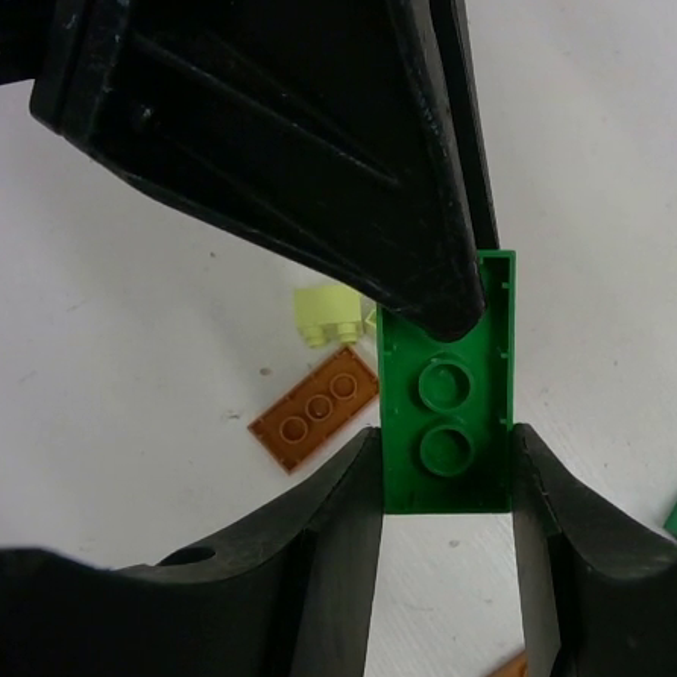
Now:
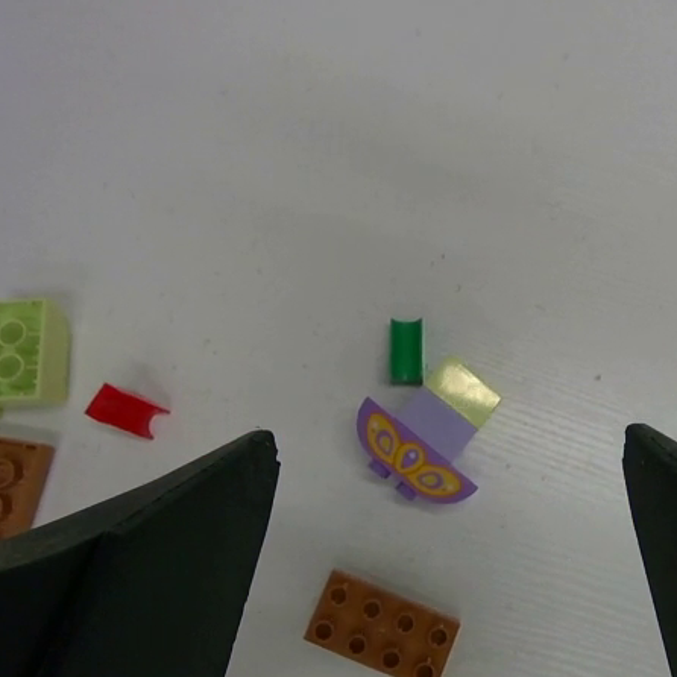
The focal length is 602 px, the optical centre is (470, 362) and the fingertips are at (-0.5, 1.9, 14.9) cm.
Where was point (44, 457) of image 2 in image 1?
[371, 391]
